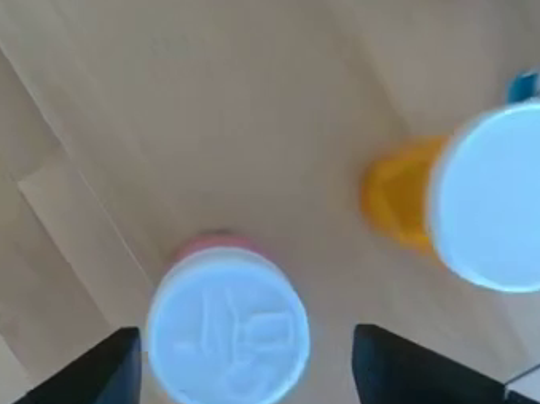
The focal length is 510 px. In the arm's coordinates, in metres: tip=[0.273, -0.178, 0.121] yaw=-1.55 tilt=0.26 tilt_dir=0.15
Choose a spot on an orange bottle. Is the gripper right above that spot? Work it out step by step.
Orange bottle: pixel (510, 198)
Going straight down, the gripper lands at: (243, 354)
Gap right in the image ~ 0.064 m
Gap up in the image ~ 0.034 m
Image right, in the arm's axes = (cos(yaw), sin(yaw)) = (cos(-1.55), sin(-1.55)) = (0.021, -1.000)
Image up, in the arm's axes = (-sin(yaw), cos(yaw)) = (1.000, 0.021)
Move = gap right * image right + gap up * image up = 0.064 * (0.021, -1.000) + 0.034 * (1.000, 0.021) = (0.035, -0.063) m
Target = tip + move = (0.273, -0.178) + (0.035, -0.063) = (0.308, -0.241) m
Distance to move = sqrt(0.035**2 + (-0.063)**2) = 0.072 m
Lined up (within 0.02 m)? 0.072 >= 0.02, so no
